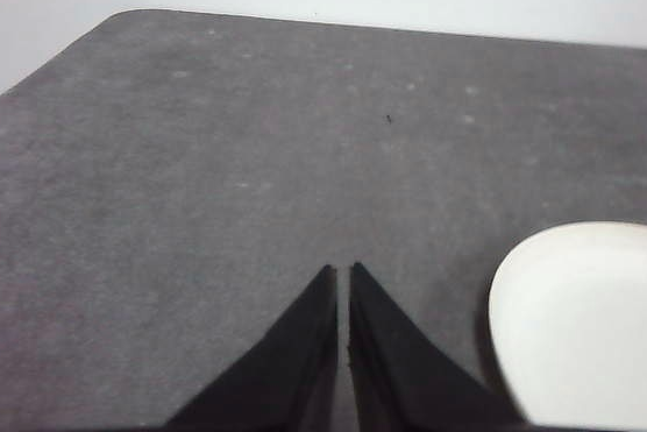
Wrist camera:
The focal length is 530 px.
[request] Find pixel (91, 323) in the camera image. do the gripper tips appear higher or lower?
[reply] higher
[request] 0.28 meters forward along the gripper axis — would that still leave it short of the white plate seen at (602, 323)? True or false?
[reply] false
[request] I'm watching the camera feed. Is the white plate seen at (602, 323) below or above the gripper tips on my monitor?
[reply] below
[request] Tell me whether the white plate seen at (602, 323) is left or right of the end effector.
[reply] right
